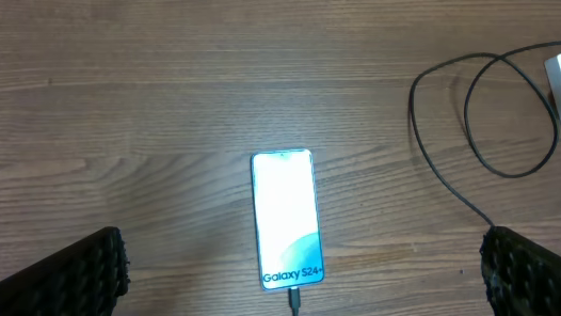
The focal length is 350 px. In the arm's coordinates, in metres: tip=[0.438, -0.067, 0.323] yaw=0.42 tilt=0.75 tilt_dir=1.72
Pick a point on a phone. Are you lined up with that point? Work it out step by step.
Phone: pixel (284, 184)
Where the gripper would land if lowered straight down: (222, 222)
Gap right in the picture ≈ 0.071 m
Gap up in the picture ≈ 0.045 m
Picture right, in the arm's axes = (cos(yaw), sin(yaw)) = (cos(0.42), sin(0.42)) = (0.913, 0.408)
Picture up, in the arm's axes = (-sin(yaw), cos(yaw)) = (-0.408, 0.913)
Move = gap right · picture right + gap up · picture up = 0.071 · (0.913, 0.408) + 0.045 · (-0.408, 0.913) = (0.046, 0.070) m
Target = tip + move = (0.438, -0.067) + (0.046, 0.070) = (0.484, 0.003) m
Length of the move = √(0.046² + 0.070²) = 0.084 m
Lined up (within 0.02 m)? 0.084 ≥ 0.02, so no
